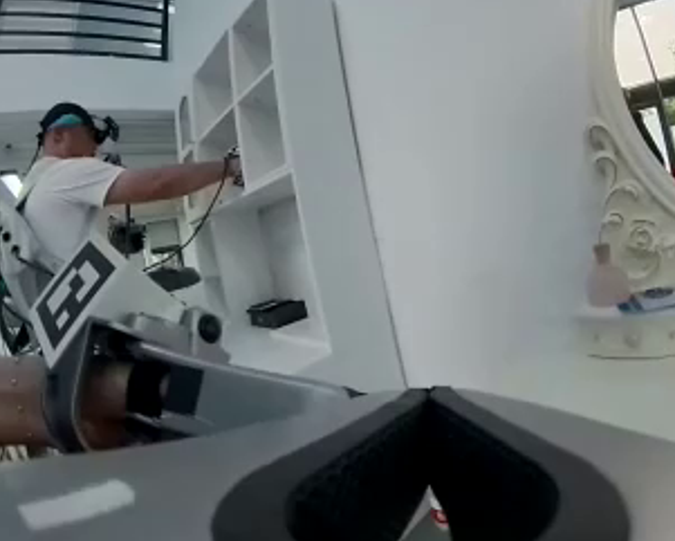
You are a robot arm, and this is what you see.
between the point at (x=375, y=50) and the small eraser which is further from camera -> Not in the image
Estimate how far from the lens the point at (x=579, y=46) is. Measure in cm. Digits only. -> 47.1
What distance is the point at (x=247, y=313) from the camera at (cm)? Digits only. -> 150.0
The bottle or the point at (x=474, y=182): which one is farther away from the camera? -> point at (x=474, y=182)
